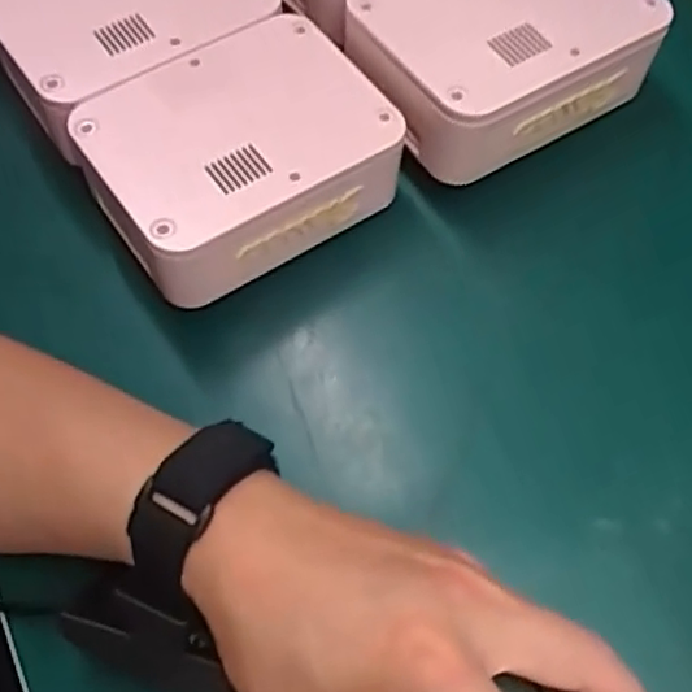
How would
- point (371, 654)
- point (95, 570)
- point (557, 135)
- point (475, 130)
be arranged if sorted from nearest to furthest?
point (371, 654)
point (95, 570)
point (475, 130)
point (557, 135)

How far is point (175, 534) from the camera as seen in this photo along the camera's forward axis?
0.269 meters

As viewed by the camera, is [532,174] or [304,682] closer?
[304,682]

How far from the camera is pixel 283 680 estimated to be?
0.812 feet

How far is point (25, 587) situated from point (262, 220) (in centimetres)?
17.9

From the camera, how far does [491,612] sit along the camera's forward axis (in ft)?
0.817

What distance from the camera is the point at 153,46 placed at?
1.271ft

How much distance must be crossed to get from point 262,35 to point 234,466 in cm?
21.8

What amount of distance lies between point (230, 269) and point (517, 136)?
141 millimetres

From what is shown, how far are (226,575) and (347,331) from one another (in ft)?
0.699

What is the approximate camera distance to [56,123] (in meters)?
0.384

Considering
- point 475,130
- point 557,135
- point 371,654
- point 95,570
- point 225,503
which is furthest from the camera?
point 557,135

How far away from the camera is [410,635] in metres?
0.235

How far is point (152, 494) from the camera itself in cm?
27.2

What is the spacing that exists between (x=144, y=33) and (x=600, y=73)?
21.1cm

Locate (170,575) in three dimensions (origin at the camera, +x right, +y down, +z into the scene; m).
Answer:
(-0.060, 0.079, 0.275)

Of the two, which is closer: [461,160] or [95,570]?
[95,570]

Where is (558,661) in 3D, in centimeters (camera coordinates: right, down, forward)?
(6.6, 9.9, 25.2)

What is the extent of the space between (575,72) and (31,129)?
10.94 inches

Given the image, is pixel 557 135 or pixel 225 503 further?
pixel 557 135

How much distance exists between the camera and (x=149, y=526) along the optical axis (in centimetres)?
27.1

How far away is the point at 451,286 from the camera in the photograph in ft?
1.434

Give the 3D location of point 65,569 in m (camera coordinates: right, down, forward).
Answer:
(-0.111, 0.089, 0.318)
